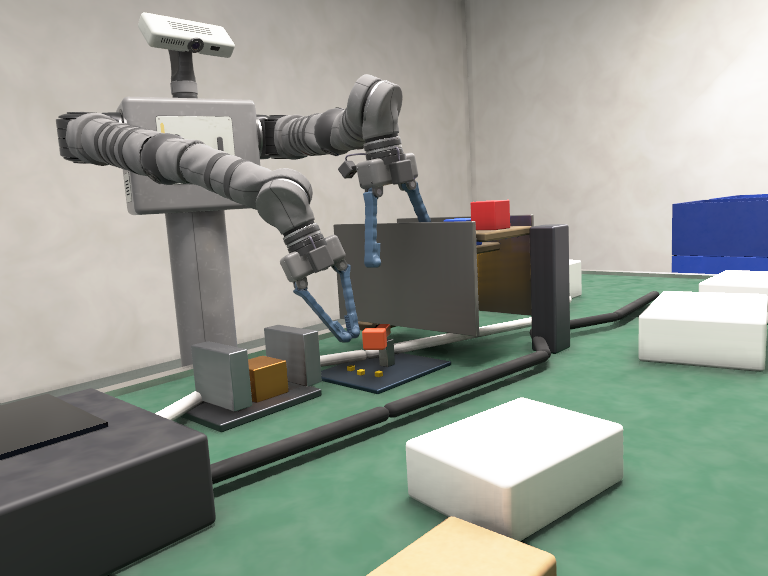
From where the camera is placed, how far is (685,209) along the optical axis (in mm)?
3498

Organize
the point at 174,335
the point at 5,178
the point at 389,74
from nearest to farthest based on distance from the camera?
the point at 5,178 < the point at 174,335 < the point at 389,74

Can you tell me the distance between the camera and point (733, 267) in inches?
132.87

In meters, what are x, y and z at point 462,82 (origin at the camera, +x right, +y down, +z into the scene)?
(0.854, -2.236, 6.592)

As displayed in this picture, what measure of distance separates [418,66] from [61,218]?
147.65 inches

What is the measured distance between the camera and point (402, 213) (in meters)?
5.982

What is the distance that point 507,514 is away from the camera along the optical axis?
49.7 cm

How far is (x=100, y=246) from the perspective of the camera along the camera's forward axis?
3.851 meters

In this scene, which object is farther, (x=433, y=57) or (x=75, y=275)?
(x=433, y=57)

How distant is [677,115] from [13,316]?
530.3 centimetres

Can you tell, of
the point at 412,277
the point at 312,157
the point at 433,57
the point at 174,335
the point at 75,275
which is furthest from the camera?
the point at 433,57

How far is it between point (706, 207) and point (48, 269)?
3855 millimetres

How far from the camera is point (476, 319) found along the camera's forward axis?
99.8 centimetres

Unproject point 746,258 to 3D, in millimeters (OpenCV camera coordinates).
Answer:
(1990, -162, 3325)

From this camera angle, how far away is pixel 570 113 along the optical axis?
5.932m

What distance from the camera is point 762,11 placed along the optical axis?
4767 mm

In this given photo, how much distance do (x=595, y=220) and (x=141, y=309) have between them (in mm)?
4209

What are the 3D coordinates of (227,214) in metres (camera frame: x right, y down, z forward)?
(-1.168, -0.548, 4.521)

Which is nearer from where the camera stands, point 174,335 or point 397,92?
point 397,92

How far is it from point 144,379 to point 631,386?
78.9 centimetres

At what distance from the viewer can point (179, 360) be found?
424.7cm

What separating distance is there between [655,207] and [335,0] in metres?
3.384

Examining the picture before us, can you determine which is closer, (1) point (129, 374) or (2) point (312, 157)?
(1) point (129, 374)
